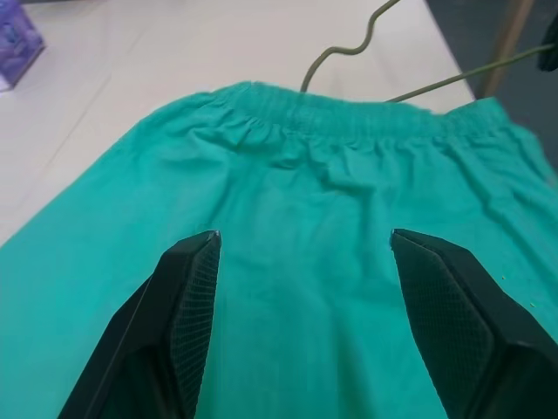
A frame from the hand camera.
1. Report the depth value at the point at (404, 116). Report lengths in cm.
It's roughly 25 centimeters from the lens.
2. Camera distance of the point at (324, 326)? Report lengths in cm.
16 centimeters from the camera.
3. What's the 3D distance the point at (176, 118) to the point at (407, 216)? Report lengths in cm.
19 centimeters or so.
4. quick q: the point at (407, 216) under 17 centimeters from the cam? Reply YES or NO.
NO.
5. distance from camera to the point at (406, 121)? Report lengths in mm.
I'd say 246 millimeters.
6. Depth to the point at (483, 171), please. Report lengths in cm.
The depth is 22 centimeters.
